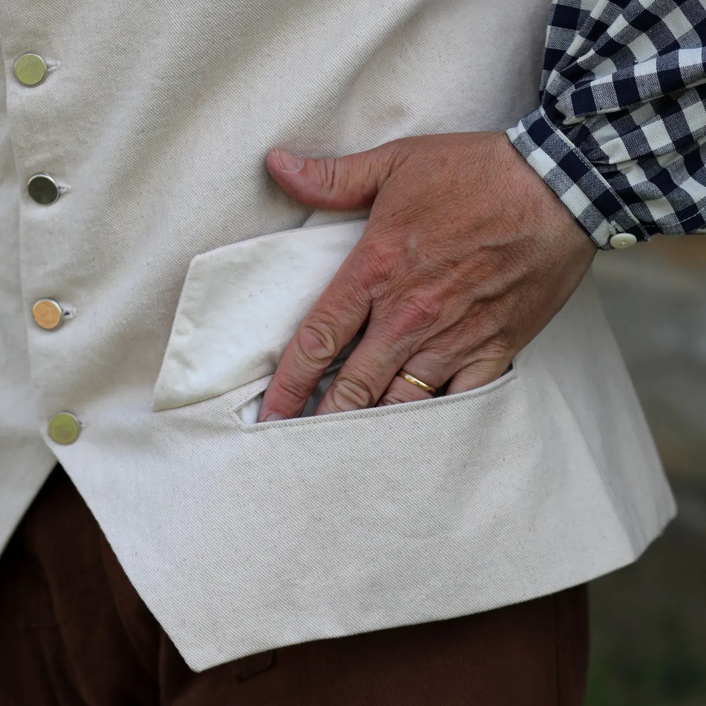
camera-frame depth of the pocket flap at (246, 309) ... 0.564 meters
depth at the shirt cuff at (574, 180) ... 0.551 meters
